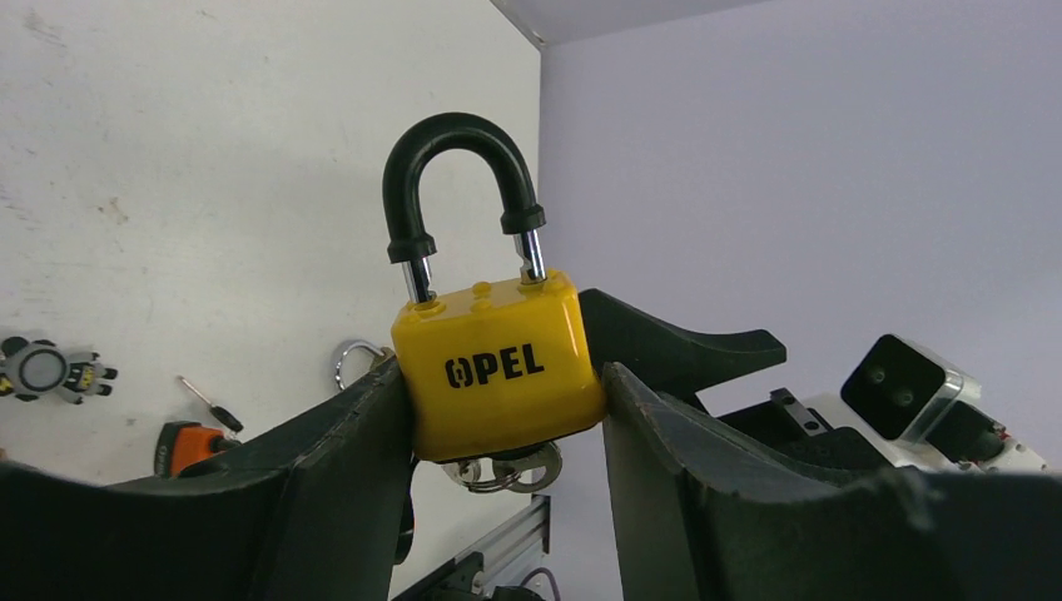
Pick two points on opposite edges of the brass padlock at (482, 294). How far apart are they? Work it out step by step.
Physical size ≈ 7.6 cm
Edge pixels: (446, 114), (514, 448)
Apparent size = sqrt((514 - 446)^2 + (448 - 114)^2) = 341 px
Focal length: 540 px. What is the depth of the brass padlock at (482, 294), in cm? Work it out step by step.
Distance from the camera = focal length * physical size / apparent size = 540 * 7.6 / 341 = 12.0 cm
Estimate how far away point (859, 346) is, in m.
0.699
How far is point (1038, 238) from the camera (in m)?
0.626
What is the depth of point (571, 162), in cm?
87.5
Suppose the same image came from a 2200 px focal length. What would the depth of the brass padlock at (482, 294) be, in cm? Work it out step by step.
Distance from the camera = focal length * physical size / apparent size = 2200 * 7.6 / 341 = 49.0 cm
